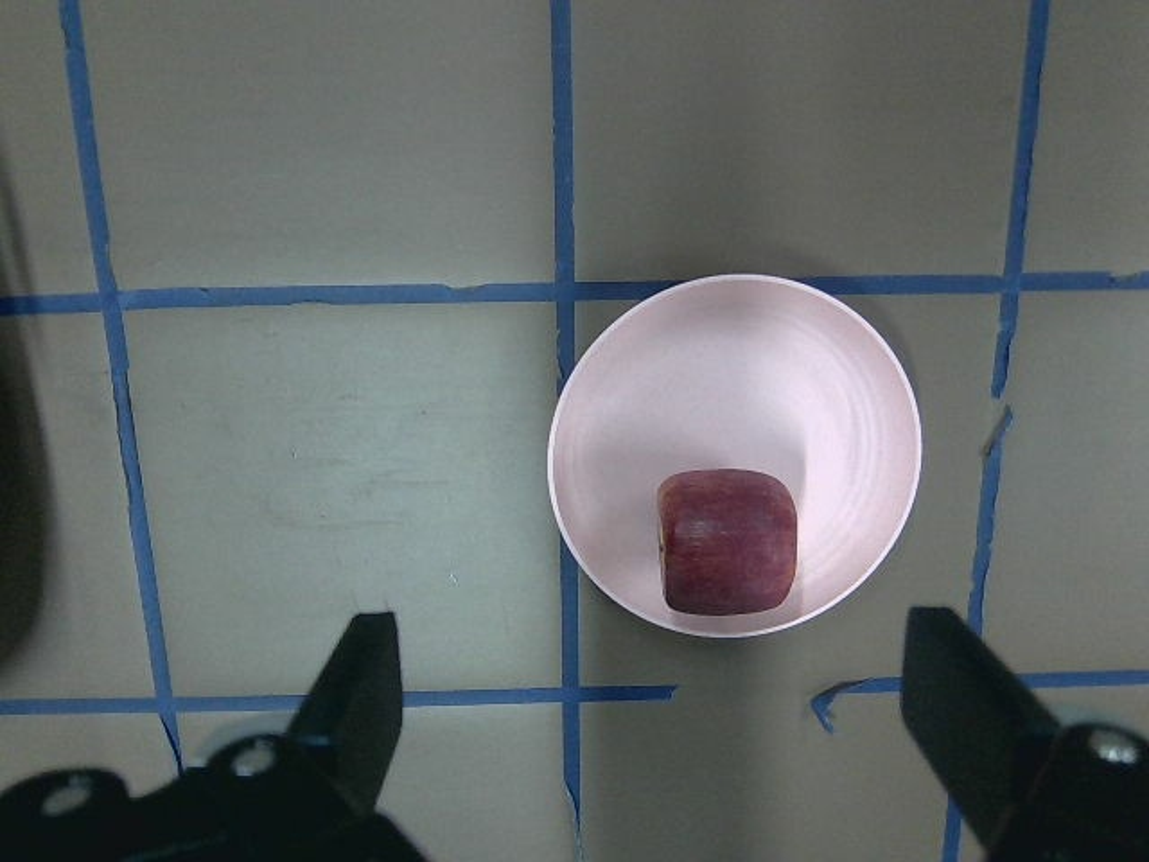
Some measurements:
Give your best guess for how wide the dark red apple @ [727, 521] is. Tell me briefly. 0.064 meters or so.
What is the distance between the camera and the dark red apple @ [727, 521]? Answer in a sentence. The dark red apple @ [727, 521] sits about 0.397 meters away.
